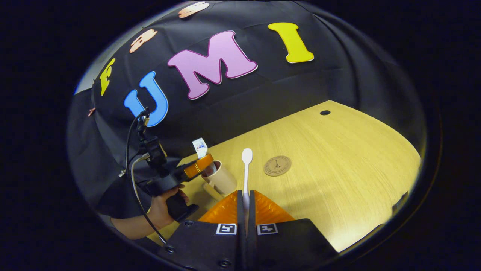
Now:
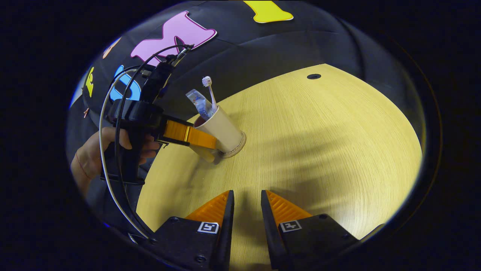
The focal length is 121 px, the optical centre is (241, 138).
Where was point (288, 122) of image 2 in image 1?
[321, 144]
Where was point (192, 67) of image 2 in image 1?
[230, 96]
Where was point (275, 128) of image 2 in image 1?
[314, 148]
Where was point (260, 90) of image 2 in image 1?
[286, 123]
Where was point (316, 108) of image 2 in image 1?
[336, 133]
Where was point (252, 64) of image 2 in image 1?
[279, 101]
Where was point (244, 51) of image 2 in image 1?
[275, 89]
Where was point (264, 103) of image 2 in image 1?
[295, 133]
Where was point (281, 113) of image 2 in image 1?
[314, 139]
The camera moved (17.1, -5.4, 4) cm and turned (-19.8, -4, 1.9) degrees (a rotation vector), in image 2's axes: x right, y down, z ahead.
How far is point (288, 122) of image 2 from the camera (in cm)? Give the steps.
Same point in image 1: (321, 144)
Lens distortion: too large to triangulate
Depth ≈ 24.8 cm
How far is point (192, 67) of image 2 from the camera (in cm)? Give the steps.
Same point in image 1: (230, 96)
Lens distortion: too large to triangulate
Depth ≈ 39.0 cm
